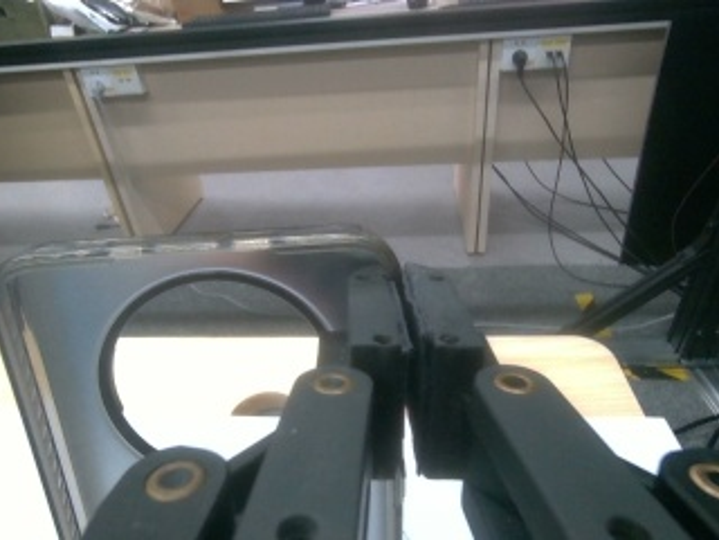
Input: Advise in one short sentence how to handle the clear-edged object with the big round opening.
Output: Grip it gently by its rim so that it doesn't bend or get scratched.
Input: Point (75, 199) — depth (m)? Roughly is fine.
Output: 2.3 meters.
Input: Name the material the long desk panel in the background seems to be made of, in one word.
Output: Wood
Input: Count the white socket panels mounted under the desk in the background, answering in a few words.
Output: Two socket panels
